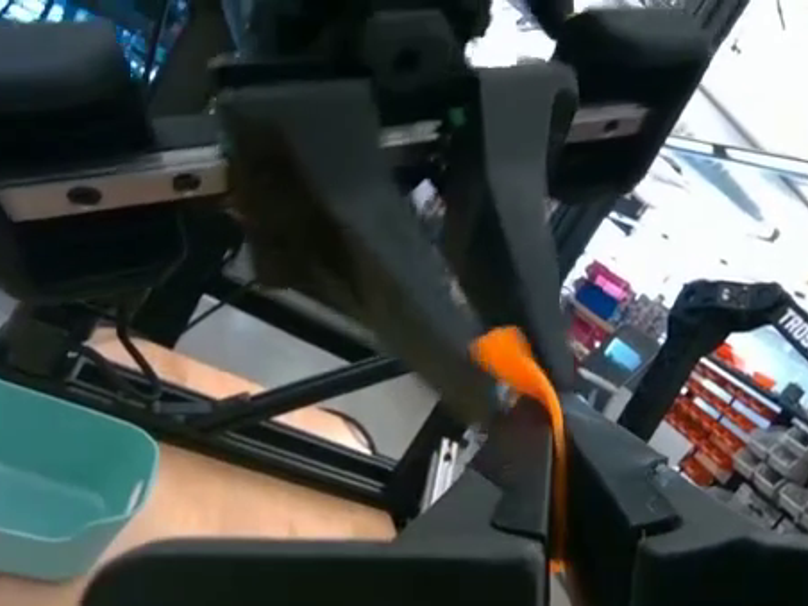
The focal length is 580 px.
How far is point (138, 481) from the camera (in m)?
0.40
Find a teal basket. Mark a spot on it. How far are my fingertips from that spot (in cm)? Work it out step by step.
Where the fingertips would meet: pixel (546, 429), depth ≈ 11.0 cm
Teal basket: pixel (36, 467), depth ≈ 39.5 cm
Ahead = object depth - fingertip depth = 39.5 - 11.0 = 28.5 cm
Right of the fingertips ≈ -32.4 cm
Down from the fingertips ≈ 7.7 cm
Total distance = sqrt(ahead^2 + right^2 + down^2) = sqrt(28.5^2 + (-32.4)^2 + 7.7^2) = 43.8 cm
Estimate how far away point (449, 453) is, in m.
0.62
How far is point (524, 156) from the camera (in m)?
0.14
